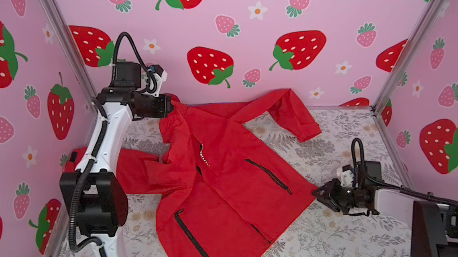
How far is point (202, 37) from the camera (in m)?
1.03
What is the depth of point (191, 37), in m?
1.03
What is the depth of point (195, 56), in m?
1.08
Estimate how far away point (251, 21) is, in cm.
97.9
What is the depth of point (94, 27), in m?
0.99
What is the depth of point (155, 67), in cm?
81.9
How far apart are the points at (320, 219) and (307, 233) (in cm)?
6.7
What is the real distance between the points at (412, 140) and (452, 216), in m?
0.62
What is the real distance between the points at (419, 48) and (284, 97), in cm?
48.4
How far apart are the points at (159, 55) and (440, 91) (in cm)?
93.3
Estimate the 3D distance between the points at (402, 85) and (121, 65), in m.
1.01
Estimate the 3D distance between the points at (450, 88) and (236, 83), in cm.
70.0
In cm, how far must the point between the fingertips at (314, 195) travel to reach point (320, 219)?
7.6
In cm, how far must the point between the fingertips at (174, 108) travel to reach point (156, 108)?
11.0
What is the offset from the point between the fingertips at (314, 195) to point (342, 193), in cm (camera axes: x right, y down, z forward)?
4.5, -2.7, -11.2
